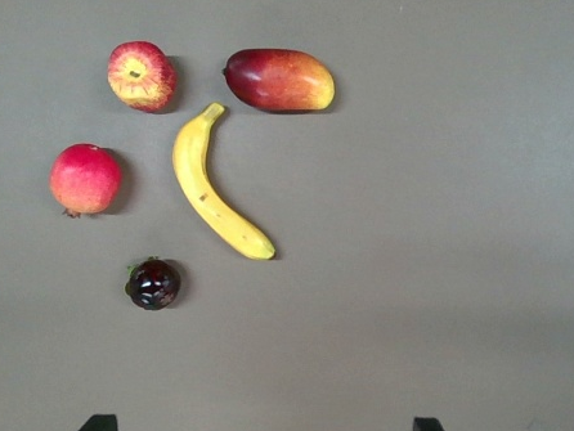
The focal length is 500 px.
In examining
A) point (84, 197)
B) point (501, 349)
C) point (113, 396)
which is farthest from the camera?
point (113, 396)

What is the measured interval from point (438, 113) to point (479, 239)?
15.6 cm

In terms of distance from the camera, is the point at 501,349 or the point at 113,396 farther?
the point at 113,396

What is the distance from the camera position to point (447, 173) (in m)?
0.588

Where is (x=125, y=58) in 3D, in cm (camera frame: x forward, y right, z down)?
(54.5, -17.1, -16.5)

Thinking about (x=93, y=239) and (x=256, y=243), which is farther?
(x=93, y=239)

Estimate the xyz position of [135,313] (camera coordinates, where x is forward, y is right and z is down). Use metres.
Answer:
(0.628, -0.192, 0.125)

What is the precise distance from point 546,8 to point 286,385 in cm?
53.6

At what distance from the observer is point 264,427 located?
0.626 m

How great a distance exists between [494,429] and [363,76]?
0.464 m

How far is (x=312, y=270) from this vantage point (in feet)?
1.993

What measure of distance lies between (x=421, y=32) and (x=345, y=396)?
445mm

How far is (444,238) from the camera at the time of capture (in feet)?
1.946

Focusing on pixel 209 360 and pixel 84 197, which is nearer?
pixel 84 197

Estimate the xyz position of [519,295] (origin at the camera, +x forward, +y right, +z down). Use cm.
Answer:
(59.0, 28.1, 9.7)

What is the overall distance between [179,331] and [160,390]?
8.5 centimetres

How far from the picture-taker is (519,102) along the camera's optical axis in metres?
0.577

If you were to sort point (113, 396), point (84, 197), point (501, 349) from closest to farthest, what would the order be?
point (84, 197) → point (501, 349) → point (113, 396)

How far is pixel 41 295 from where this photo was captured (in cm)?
63.6

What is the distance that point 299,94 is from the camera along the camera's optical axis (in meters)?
0.550

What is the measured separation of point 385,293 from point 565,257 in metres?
0.218

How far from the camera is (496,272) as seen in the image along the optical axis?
59.1 centimetres

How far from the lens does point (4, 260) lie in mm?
636
